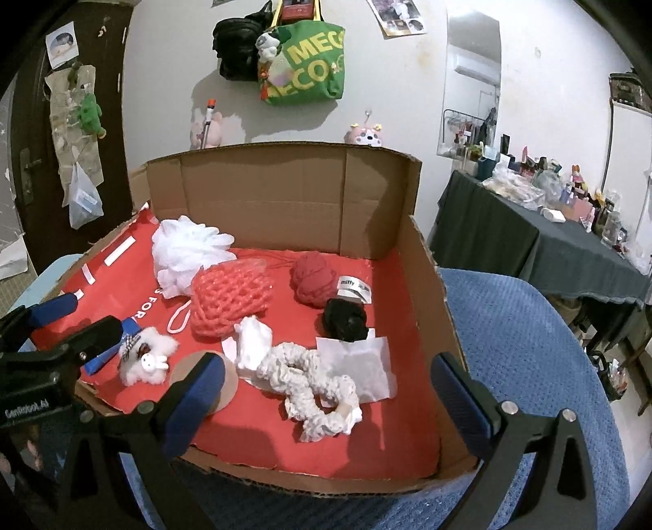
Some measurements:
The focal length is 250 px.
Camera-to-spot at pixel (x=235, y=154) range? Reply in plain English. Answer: That's 0.25 m.
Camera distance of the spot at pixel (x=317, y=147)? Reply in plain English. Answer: 0.24 m.
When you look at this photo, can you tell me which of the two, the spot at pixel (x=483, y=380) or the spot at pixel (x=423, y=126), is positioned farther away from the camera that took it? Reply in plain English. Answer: The spot at pixel (x=423, y=126) lies farther out.
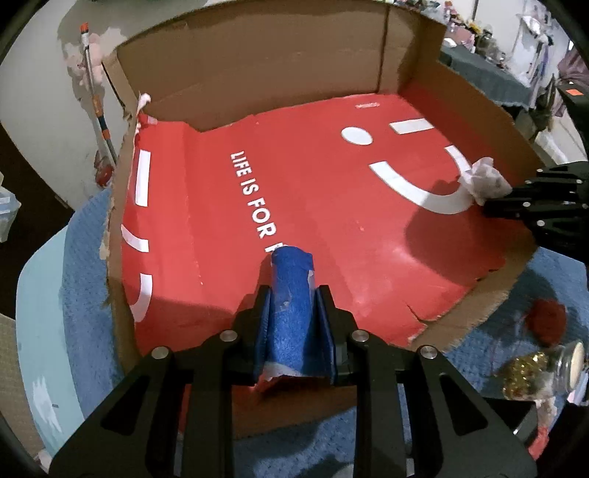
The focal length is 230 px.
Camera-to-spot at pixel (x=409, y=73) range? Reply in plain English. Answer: That's 0.23 m.
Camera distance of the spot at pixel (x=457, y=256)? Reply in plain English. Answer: 0.14 m.
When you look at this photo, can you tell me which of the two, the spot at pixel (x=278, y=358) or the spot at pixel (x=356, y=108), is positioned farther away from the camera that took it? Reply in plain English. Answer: The spot at pixel (x=356, y=108) lies farther out.
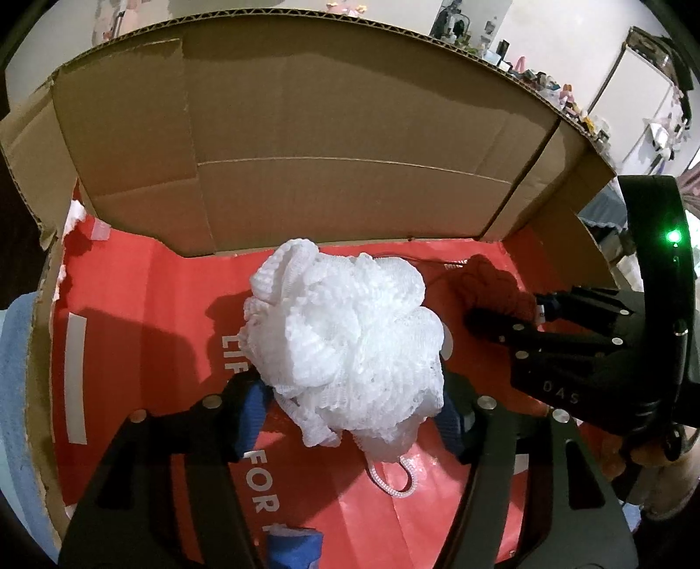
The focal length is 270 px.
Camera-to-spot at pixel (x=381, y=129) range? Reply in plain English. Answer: That's 0.11 m.
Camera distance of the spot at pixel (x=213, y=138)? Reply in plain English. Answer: 0.09 m.
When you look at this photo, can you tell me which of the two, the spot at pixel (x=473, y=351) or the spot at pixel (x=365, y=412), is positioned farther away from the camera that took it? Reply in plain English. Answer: The spot at pixel (x=473, y=351) lies farther out.
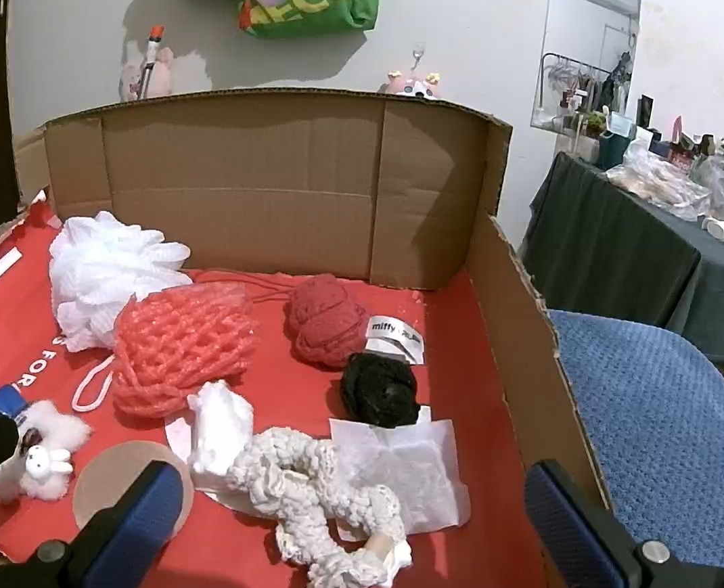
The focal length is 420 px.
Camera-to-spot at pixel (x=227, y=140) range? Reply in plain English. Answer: That's 0.26 m.
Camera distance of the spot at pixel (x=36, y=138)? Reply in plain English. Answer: 0.25 m.
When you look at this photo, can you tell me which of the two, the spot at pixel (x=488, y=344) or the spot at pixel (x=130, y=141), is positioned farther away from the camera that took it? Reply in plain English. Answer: The spot at pixel (x=130, y=141) lies farther out.
